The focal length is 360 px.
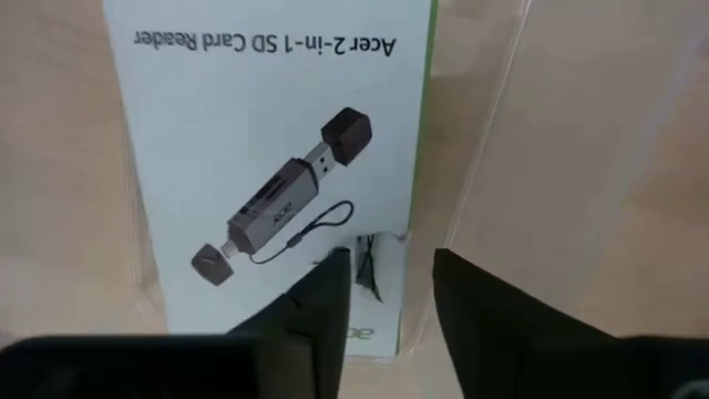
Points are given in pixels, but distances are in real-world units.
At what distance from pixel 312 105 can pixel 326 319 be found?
0.056 metres

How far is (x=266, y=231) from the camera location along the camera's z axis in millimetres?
109

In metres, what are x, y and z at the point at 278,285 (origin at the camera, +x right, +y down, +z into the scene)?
(-0.025, 0.027, 0.116)

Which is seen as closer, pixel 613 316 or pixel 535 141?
pixel 535 141

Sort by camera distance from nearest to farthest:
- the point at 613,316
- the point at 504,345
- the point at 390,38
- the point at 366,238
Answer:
the point at 504,345, the point at 390,38, the point at 366,238, the point at 613,316

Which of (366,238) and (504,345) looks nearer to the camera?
(504,345)

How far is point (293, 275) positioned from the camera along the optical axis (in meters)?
0.114

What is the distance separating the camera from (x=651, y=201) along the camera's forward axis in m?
0.118

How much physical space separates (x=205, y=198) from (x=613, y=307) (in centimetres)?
15.3

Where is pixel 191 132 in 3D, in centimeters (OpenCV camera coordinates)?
(-4.6, -1.9, 10.0)

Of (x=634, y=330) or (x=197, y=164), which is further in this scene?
(x=634, y=330)

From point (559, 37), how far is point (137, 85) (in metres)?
0.117

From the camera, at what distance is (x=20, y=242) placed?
14.1 cm

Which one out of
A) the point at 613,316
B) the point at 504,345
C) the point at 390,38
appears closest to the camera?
the point at 504,345

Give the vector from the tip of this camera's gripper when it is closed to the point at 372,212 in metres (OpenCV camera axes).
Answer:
(-0.005, -0.015, -0.002)

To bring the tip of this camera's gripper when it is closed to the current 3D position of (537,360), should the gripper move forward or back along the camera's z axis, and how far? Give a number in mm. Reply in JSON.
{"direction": "back", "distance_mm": 56}

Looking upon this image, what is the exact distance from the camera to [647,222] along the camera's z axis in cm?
12.1

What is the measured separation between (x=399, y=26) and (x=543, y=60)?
0.045 metres

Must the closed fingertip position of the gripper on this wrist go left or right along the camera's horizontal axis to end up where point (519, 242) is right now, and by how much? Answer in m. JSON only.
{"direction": "right", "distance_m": 0.048}

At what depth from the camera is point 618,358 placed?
0.126 ft

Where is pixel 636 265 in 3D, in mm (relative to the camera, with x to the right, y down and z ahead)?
(101, 23, 128)

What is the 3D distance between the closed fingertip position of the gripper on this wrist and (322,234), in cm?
2.2

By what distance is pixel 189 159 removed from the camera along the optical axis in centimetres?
10.3

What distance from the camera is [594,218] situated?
12.1 centimetres

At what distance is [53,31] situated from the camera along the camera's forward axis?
0.354ft

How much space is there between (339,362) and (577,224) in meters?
0.094

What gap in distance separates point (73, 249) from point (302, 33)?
0.127 meters
